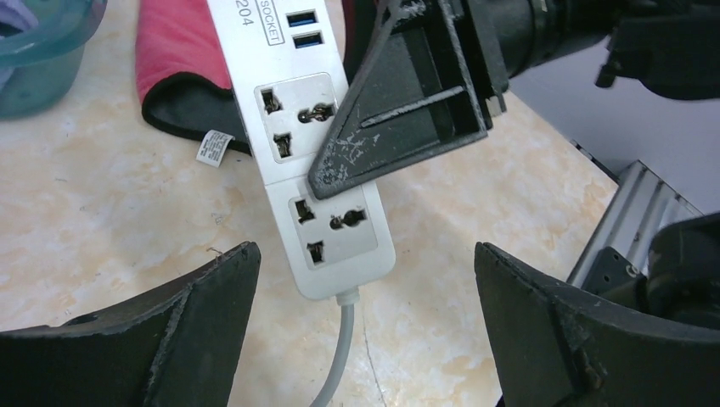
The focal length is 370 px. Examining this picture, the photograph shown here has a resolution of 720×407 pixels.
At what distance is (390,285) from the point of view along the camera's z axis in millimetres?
321

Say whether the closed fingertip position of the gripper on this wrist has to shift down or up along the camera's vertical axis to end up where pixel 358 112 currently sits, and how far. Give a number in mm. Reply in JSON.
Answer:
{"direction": "up", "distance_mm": 58}

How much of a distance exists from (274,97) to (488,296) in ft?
0.39

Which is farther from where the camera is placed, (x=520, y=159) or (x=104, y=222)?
(x=520, y=159)

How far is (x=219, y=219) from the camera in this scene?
0.30m

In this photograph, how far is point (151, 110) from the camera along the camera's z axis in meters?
0.32

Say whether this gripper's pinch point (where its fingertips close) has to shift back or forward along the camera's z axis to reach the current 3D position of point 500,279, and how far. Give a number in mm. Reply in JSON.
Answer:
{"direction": "back", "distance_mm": 30}

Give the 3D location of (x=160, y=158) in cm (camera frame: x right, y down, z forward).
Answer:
(-17.6, -3.9, 31.2)

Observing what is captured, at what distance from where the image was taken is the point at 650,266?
0.29m

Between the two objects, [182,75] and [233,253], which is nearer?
[233,253]

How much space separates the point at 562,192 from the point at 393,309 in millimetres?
290

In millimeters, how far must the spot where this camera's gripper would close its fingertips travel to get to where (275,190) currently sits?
47

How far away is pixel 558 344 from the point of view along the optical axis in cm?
8.4

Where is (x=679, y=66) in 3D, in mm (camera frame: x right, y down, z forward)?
(145, -63, 168)

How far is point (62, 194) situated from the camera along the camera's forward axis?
0.27 metres

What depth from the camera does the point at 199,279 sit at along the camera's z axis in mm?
101

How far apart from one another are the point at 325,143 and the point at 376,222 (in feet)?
0.14

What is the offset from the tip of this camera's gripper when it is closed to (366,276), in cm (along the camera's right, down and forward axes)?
(0.0, 1.4, 1.8)

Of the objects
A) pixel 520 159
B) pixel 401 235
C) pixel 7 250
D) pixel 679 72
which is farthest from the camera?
pixel 520 159

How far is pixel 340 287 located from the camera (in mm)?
165

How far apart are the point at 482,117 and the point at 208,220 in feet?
0.77

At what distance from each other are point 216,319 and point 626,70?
0.21 m

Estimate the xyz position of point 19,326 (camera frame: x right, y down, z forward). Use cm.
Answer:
(-21.5, 7.6, 22.6)

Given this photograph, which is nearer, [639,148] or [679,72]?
[679,72]

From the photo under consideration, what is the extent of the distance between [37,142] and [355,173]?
0.29 metres

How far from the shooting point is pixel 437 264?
348 mm

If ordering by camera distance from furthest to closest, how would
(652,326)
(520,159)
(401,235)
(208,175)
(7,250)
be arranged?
(520,159), (401,235), (208,175), (7,250), (652,326)
